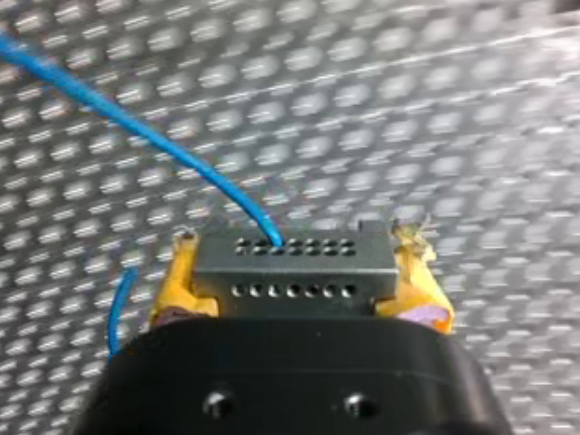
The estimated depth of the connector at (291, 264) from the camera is 12 centimetres.
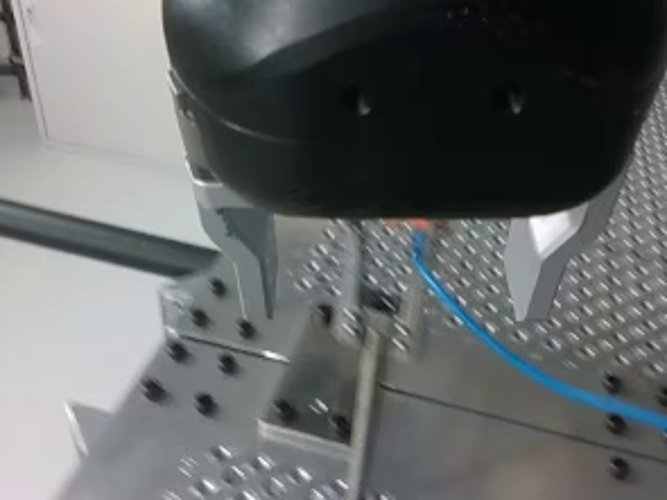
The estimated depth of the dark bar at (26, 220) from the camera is 53 centimetres.
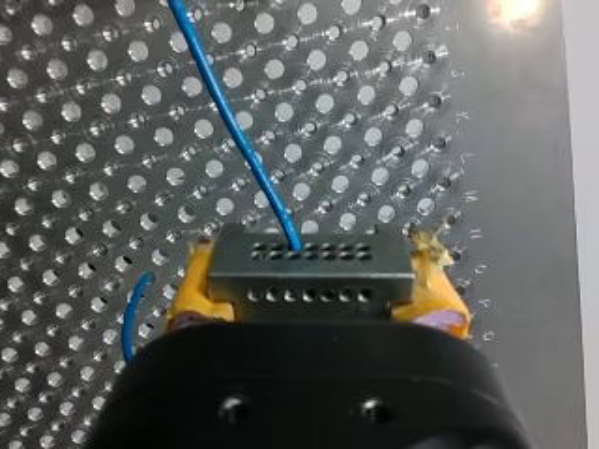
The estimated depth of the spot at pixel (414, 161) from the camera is 28 centimetres.
